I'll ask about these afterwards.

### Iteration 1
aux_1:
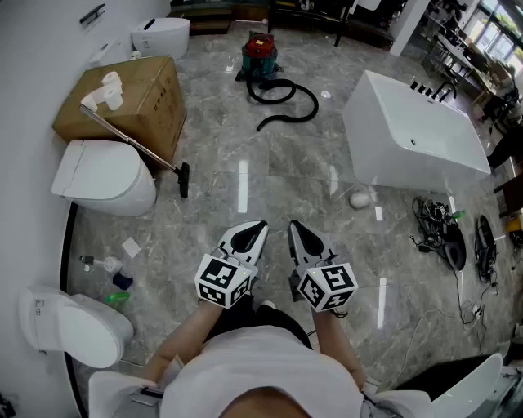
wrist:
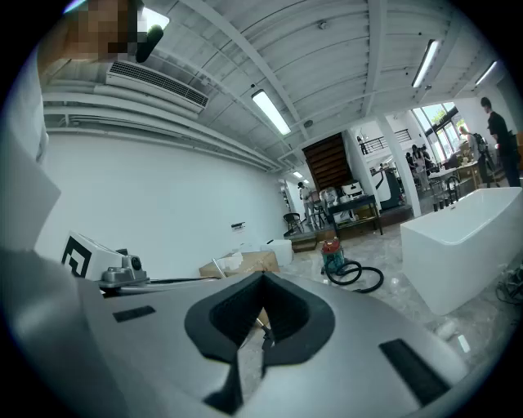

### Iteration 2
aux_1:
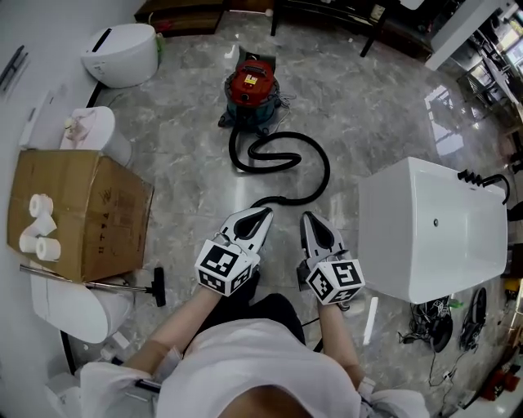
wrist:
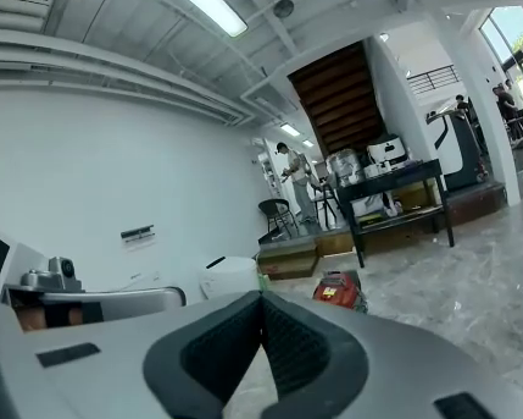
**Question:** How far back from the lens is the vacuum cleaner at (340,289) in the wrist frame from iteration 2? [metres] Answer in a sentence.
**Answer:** Measured from the camera, the vacuum cleaner at (340,289) in the wrist frame from iteration 2 is 0.85 meters away.

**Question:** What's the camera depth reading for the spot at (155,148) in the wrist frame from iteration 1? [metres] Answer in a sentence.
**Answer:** Measured from the camera, the spot at (155,148) in the wrist frame from iteration 1 is 1.30 meters away.

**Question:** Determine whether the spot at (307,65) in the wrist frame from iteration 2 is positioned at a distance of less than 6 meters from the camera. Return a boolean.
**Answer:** true

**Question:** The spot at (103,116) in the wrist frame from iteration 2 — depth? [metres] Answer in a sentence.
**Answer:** The distance between the lens and the spot at (103,116) in the wrist frame from iteration 2 is 1.34 meters.

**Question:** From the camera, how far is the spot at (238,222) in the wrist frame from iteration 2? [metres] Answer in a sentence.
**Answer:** The spot at (238,222) in the wrist frame from iteration 2 has a depth from the camera of 2.74 meters.

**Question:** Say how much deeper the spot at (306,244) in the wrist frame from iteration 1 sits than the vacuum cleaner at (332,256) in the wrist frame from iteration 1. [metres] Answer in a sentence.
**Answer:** The difference in camera distance, the spot at (306,244) in the wrist frame from iteration 1 minus the vacuum cleaner at (332,256) in the wrist frame from iteration 1, is 1.47 meters.

